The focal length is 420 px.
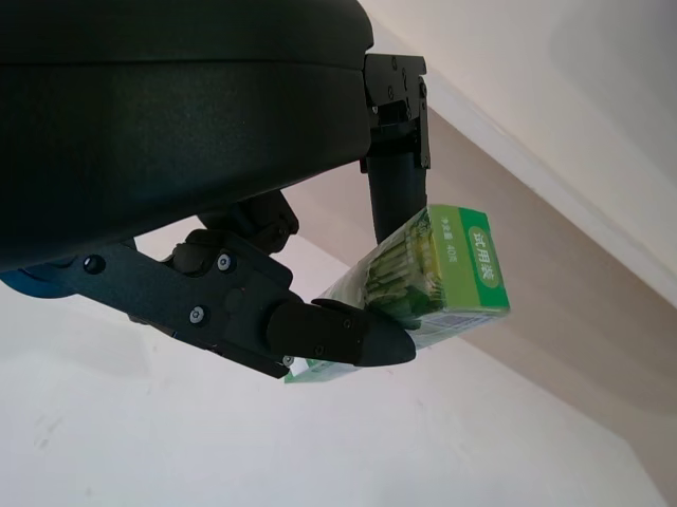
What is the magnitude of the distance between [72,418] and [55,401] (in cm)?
1.5

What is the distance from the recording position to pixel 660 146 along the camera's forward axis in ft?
1.895

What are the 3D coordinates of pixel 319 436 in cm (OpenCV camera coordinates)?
(-1.5, 15.5, 34.2)

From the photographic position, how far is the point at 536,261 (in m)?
0.695

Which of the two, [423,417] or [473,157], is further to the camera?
[473,157]

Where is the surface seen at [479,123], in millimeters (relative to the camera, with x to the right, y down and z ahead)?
(182, -162, 528)

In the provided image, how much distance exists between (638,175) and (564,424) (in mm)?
372

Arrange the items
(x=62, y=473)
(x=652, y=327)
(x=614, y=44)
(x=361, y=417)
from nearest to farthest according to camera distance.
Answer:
(x=62, y=473), (x=361, y=417), (x=614, y=44), (x=652, y=327)

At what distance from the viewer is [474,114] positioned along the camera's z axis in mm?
525

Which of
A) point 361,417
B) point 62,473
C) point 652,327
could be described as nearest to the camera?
point 62,473

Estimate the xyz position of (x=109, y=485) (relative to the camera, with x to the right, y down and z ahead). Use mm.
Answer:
(-132, 137, 238)

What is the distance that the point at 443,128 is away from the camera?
1.935ft

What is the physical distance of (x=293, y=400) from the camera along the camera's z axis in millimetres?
350

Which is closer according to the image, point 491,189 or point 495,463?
point 495,463

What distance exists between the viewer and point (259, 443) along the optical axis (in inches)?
12.16

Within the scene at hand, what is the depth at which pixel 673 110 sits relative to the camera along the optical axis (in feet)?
1.826

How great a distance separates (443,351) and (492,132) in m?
0.289

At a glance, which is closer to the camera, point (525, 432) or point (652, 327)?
point (525, 432)

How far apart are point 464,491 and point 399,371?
0.418ft

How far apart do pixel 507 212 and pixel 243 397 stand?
0.502 m

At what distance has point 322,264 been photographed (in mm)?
508

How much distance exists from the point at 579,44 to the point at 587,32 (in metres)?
0.016

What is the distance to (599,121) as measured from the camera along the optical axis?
56.3cm
